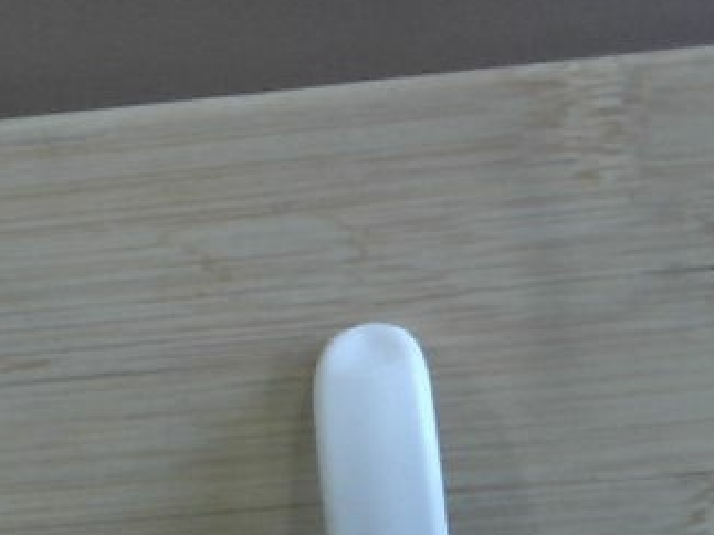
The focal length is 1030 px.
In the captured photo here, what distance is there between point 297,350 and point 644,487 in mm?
57

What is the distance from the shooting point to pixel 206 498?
161mm

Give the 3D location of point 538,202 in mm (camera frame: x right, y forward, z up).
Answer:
(28, 157, 10)

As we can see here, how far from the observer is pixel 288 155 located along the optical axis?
0.158 meters

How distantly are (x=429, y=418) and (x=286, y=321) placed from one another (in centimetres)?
2.7

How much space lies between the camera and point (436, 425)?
159 mm

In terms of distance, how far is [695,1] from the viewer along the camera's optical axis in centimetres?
16.7

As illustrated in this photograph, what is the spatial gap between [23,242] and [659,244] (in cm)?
9.8

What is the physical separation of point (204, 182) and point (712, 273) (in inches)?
3.11

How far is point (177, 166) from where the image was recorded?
0.159 m

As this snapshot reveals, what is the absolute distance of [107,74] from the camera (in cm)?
17.4

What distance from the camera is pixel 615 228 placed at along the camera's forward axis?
0.157m

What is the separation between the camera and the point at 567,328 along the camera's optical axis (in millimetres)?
157

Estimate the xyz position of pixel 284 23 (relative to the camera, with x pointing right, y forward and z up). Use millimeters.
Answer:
(-12, 172, 41)

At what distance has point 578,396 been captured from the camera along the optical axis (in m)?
0.158

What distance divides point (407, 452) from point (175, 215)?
0.051 metres

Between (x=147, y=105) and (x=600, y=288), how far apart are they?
76mm

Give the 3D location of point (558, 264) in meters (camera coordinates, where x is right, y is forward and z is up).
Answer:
(0.031, 0.157, 0.001)
